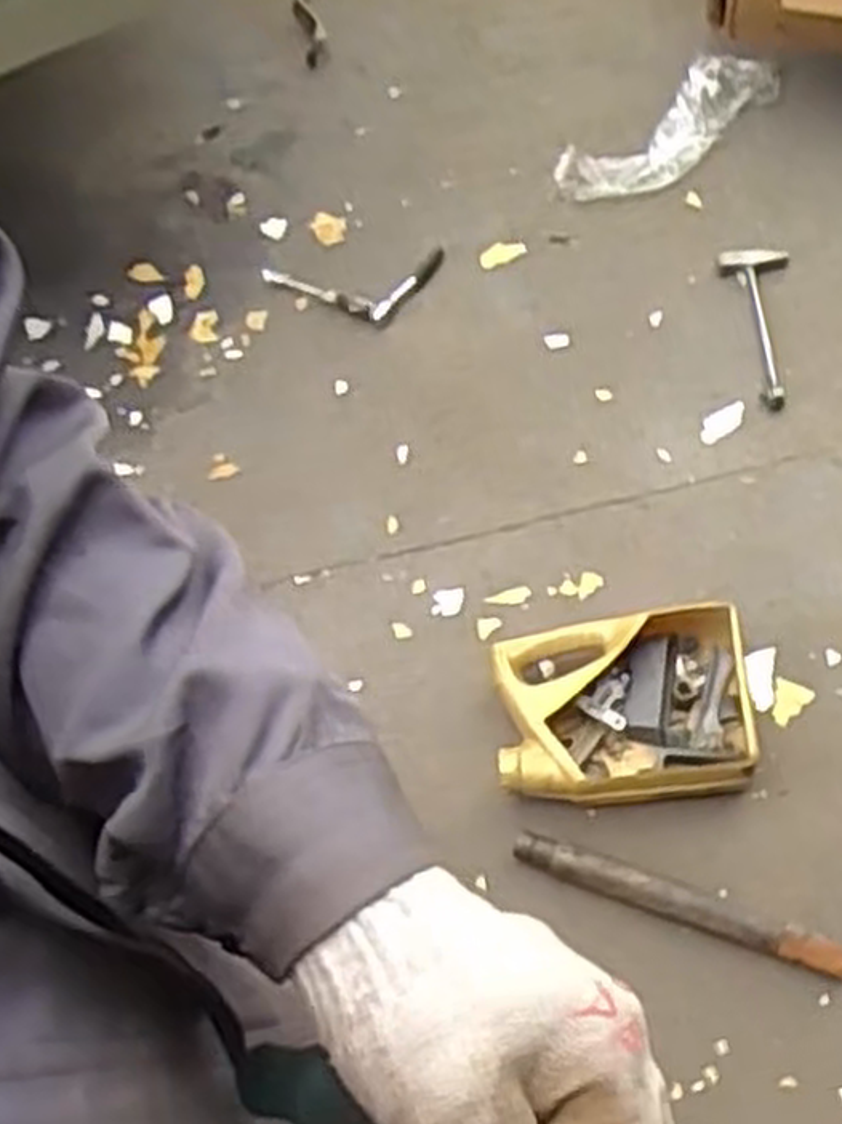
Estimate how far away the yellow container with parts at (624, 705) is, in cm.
142.0
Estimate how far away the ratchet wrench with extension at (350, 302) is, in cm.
166.5
